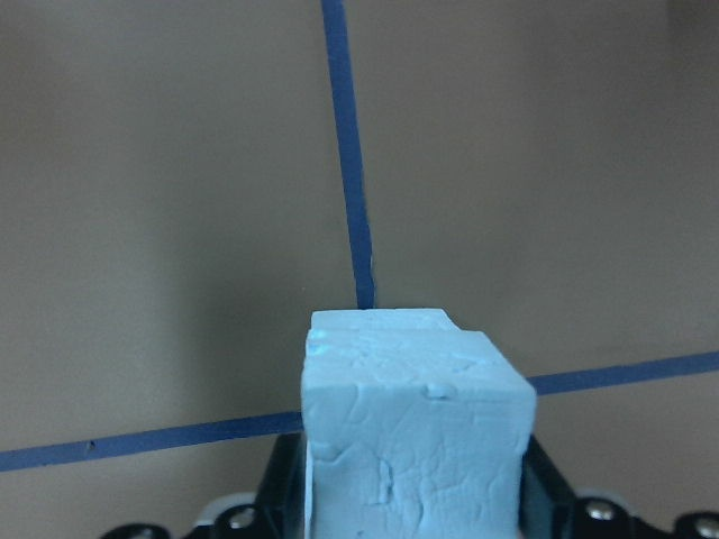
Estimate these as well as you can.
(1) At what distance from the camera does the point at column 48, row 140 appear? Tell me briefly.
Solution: The camera is 23.1 centimeters from the point at column 48, row 140.
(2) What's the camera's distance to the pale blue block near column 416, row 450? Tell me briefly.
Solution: I'd say 14.3 centimeters.
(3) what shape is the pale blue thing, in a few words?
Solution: boxy, like a cube
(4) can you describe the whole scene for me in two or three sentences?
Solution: a pale blue block with a creased, dented surface is at the bottom of the view, between the black parts of a gripper, with what looks like another pale blue one just behind or below it. the surface underneath is a plain brownish grey, with dark blue stripes running across it and up to the top of the photo.
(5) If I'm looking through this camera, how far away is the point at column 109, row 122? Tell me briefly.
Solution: Depth: 23.2 centimeters.
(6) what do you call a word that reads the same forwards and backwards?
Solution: a palindrome
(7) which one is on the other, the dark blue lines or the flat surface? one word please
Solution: lines
